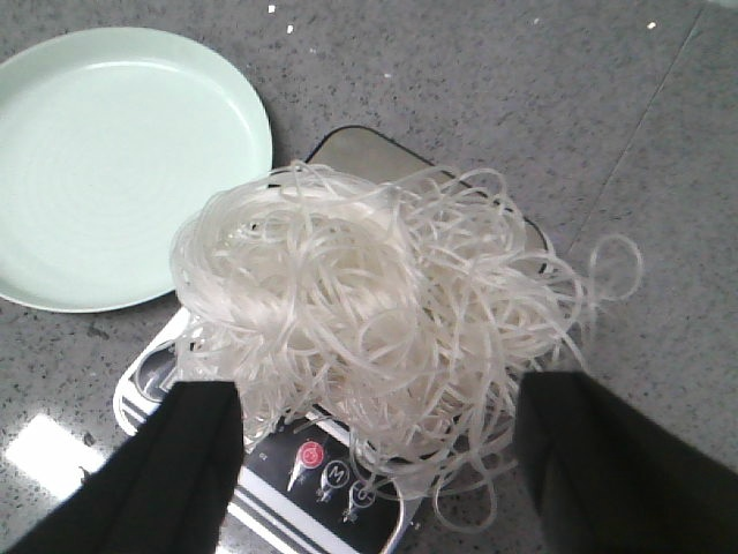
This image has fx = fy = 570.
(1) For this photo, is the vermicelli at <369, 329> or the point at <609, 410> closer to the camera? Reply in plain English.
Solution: Depth-wise, of the vermicelli at <369, 329> and the point at <609, 410>, the nearer is the point at <609, 410>.
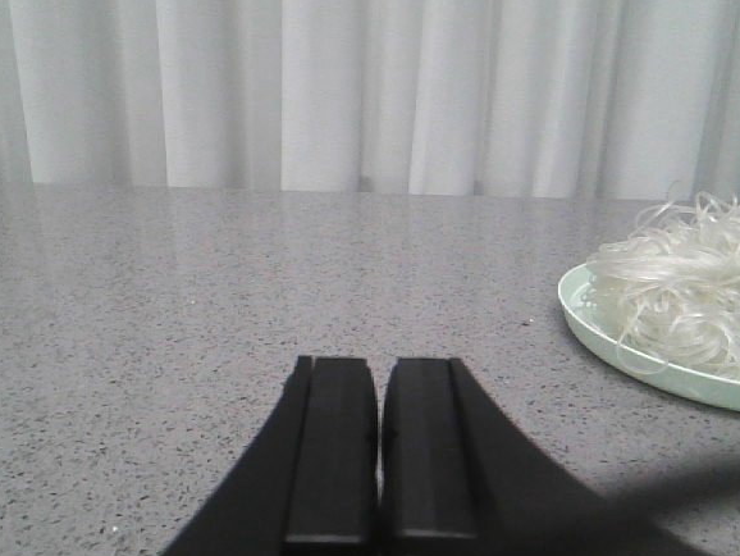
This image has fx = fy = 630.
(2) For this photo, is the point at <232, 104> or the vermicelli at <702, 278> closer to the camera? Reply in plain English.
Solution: Depth-wise, of the point at <232, 104> and the vermicelli at <702, 278>, the nearer is the vermicelli at <702, 278>.
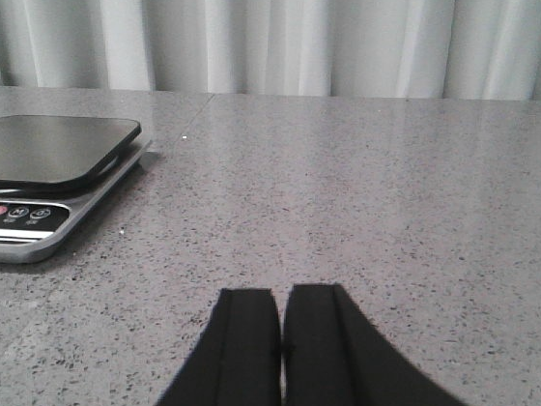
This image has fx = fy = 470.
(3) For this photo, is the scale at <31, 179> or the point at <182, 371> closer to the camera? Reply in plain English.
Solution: Depth-wise, of the scale at <31, 179> and the point at <182, 371>, the nearer is the point at <182, 371>.
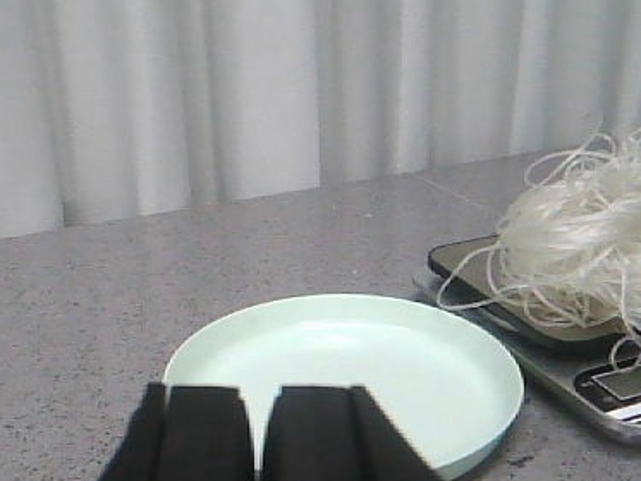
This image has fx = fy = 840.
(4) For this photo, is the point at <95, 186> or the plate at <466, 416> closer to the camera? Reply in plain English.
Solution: Depth-wise, of the point at <95, 186> and the plate at <466, 416>, the nearer is the plate at <466, 416>.
